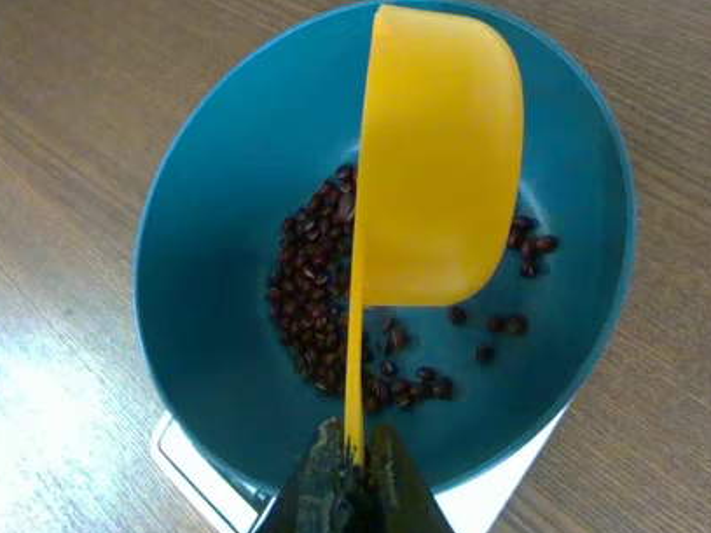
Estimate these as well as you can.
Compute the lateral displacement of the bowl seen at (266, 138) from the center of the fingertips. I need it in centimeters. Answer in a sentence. The lateral offset of the bowl seen at (266, 138) from the gripper fingertips is 4.2 centimeters left.
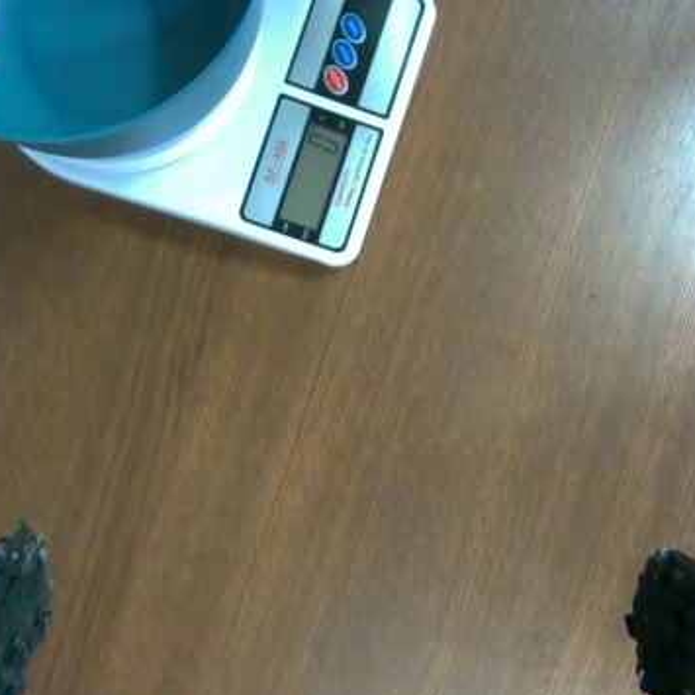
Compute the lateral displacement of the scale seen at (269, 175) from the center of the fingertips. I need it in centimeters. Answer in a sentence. The lateral offset of the scale seen at (269, 175) from the gripper fingertips is 4.2 centimeters left.
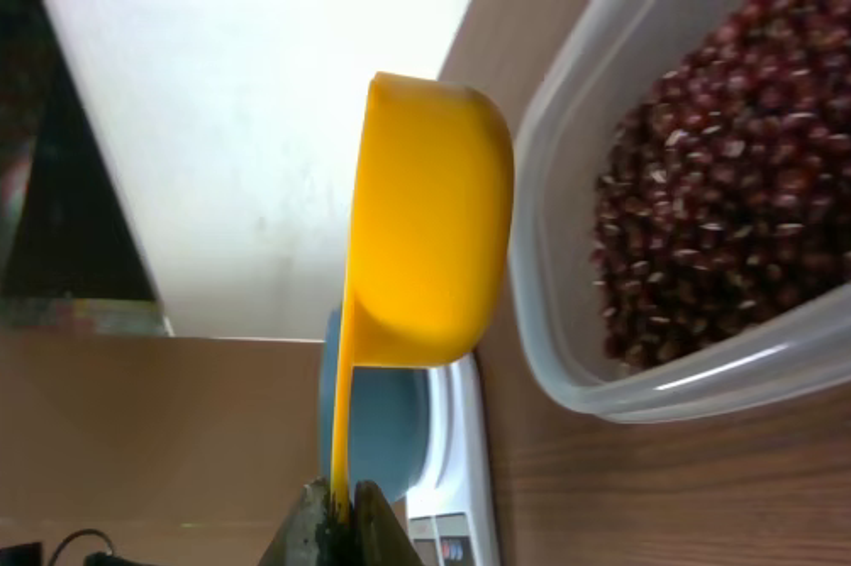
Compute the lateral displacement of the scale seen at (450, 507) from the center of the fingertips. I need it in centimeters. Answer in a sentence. The lateral offset of the scale seen at (450, 507) from the gripper fingertips is 7.1 centimeters right.
